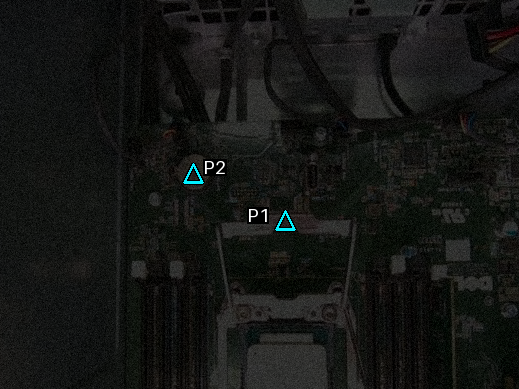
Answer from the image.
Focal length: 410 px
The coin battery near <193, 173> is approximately 2cm in width.
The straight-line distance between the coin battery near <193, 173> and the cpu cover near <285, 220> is 6cm.
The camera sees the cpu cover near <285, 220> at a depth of 22cm.
